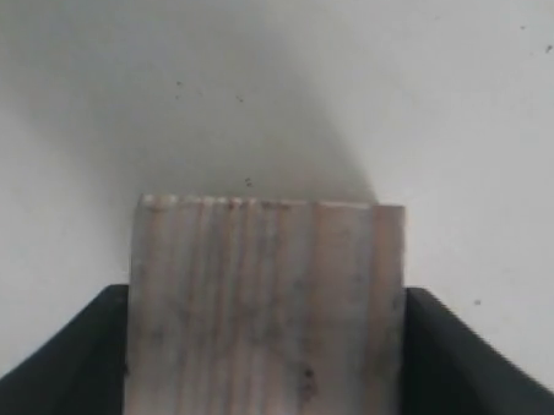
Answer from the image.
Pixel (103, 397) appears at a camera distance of 4 inches.
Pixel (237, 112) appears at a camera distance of 6 inches.
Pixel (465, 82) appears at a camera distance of 6 inches.
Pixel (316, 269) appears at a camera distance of 4 inches.
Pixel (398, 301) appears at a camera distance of 4 inches.
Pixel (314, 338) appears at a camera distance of 4 inches.
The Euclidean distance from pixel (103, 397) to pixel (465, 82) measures 4 inches.
